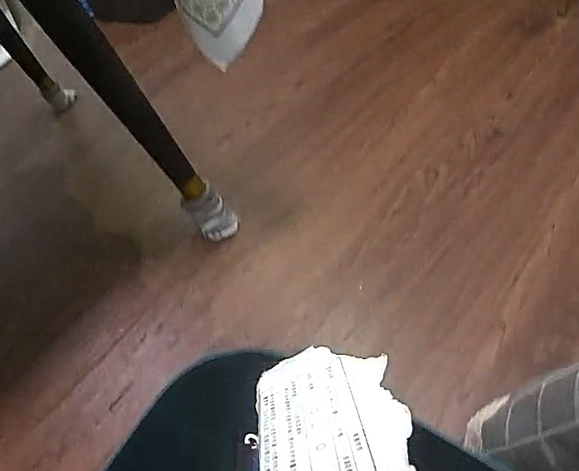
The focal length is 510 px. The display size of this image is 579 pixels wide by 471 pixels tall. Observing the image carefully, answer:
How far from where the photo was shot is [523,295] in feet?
1.860

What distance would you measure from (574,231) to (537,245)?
0.215ft

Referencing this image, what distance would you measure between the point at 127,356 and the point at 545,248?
1.795 feet

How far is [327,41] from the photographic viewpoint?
95.6 cm

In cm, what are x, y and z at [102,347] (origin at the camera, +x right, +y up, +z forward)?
(-23.6, -13.6, 60.1)

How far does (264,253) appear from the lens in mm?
654

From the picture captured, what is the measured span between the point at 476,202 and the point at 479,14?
566mm

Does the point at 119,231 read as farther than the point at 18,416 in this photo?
Yes

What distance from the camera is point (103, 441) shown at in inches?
20.50

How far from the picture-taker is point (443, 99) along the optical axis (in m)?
0.804

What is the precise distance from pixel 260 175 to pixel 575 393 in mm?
578

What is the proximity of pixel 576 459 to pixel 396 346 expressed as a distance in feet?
1.101

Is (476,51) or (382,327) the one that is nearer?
(382,327)

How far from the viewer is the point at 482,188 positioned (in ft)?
2.215

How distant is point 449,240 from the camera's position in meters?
0.628

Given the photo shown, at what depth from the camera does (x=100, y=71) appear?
0.468 m

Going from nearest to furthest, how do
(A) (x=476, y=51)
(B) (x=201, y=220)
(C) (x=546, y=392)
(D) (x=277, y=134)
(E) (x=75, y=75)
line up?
(C) (x=546, y=392), (B) (x=201, y=220), (D) (x=277, y=134), (A) (x=476, y=51), (E) (x=75, y=75)

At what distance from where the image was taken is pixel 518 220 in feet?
2.083

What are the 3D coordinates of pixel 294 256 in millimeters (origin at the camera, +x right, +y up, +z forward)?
(6, -27, 645)

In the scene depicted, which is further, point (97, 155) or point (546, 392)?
point (97, 155)

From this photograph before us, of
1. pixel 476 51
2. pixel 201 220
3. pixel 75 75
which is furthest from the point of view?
pixel 75 75

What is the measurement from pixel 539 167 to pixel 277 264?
1.360 ft

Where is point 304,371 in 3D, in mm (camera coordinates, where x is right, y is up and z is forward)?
(4, -33, 122)
